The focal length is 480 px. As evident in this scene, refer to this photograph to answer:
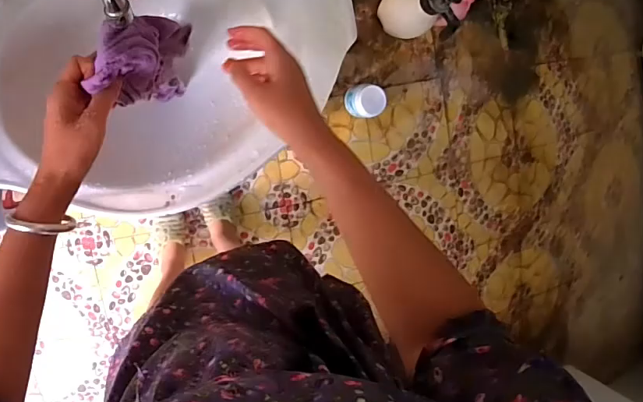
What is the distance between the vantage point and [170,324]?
0.74m

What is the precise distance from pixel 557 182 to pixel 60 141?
1.85 metres

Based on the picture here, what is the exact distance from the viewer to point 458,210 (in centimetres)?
164.5

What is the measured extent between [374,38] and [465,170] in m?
0.55

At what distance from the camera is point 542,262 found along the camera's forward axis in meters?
1.80

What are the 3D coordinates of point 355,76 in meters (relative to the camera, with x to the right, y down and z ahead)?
(0.114, -0.374, 1.437)

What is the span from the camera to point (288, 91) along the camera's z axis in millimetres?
440

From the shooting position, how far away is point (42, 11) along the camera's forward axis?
0.50m

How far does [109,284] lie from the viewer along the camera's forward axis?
133.2 cm

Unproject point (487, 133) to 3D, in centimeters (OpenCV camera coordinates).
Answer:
(60.5, -22.3, 164.4)

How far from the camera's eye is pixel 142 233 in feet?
4.41

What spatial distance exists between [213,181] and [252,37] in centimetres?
22.4

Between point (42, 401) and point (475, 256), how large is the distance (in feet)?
5.27

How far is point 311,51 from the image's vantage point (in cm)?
60.9

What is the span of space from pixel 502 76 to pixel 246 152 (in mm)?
1317

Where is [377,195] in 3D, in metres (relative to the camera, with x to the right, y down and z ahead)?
(0.051, -0.004, 0.430)

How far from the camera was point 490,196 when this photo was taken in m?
1.68
